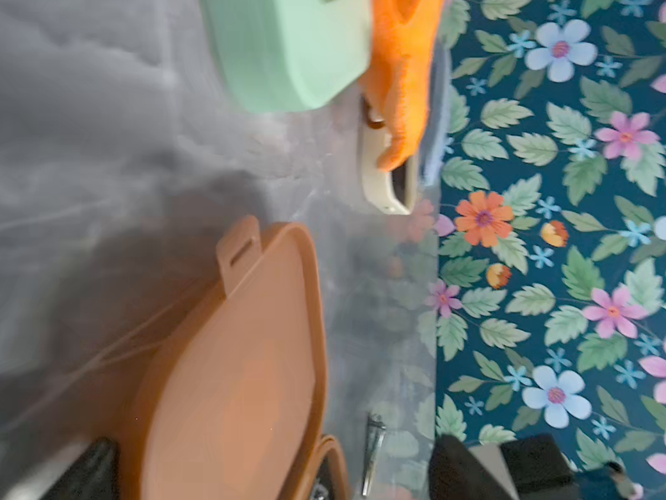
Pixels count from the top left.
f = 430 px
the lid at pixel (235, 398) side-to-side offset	Left: 1.5 cm
